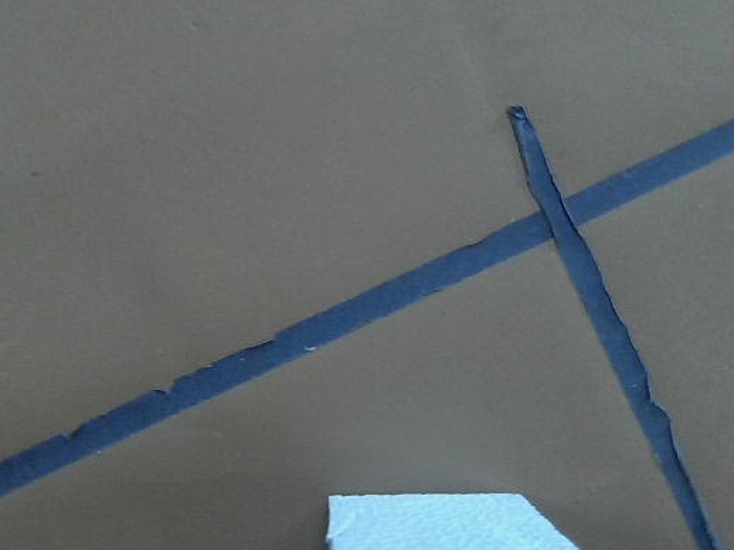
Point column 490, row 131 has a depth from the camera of 21.2 centimeters.
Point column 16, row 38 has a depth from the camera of 20.5 centimeters.
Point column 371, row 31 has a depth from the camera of 21.2 centimeters.
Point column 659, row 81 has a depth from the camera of 21.7 centimeters.
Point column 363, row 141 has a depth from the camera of 21.0 centimeters.
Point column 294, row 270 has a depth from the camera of 20.6 centimeters.
